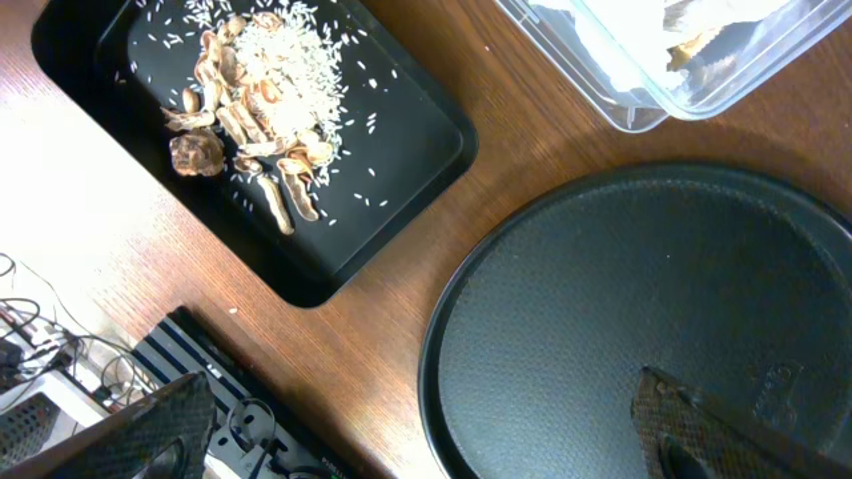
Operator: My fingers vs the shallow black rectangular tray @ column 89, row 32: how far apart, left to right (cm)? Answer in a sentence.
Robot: Measured left/right from the fingertips, the shallow black rectangular tray sits 24.9 cm to the left.
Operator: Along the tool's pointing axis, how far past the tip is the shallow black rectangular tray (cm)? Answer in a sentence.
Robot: Along the gripper's pointing direction, the shallow black rectangular tray lies ahead of the fingertips by 27.9 cm.
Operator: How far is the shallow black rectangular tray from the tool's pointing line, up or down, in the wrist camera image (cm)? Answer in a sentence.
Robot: In the tool frame, the up-or-down offset from the tool line to the shallow black rectangular tray is 7.1 cm up.
